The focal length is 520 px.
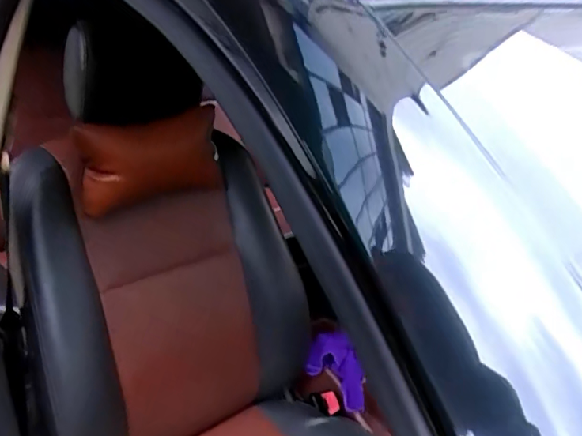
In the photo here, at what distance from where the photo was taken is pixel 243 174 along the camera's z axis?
1037 millimetres

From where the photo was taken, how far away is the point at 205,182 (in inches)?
36.92

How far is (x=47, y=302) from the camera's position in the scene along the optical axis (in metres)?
0.796

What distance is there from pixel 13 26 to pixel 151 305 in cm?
51.2

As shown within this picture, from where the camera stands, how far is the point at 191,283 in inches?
37.03

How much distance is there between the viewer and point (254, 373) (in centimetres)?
108.4

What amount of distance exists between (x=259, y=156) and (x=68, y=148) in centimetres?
63.6

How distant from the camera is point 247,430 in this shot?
1.032 meters

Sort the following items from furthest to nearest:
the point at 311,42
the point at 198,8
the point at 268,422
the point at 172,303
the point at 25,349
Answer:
the point at 268,422
the point at 172,303
the point at 25,349
the point at 198,8
the point at 311,42

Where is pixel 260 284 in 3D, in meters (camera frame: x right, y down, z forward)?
(-0.068, 0.149, 1.149)

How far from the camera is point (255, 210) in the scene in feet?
3.483

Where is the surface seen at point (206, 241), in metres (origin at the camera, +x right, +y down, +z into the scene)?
(-0.146, 0.041, 0.897)

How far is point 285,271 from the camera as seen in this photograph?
1.110 metres

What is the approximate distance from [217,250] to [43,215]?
29.2cm

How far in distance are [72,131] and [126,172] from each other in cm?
12.2

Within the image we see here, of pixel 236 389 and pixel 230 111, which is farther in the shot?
pixel 236 389

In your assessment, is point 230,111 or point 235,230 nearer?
point 230,111

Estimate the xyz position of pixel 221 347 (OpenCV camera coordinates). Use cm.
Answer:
(-13.8, 25.5, 101.8)

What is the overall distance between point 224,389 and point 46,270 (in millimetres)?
437

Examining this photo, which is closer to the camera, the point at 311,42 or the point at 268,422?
the point at 311,42

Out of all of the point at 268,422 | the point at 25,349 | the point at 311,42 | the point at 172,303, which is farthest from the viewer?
the point at 268,422

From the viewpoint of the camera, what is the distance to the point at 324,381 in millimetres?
1107

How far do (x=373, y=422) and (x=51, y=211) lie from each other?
702 mm
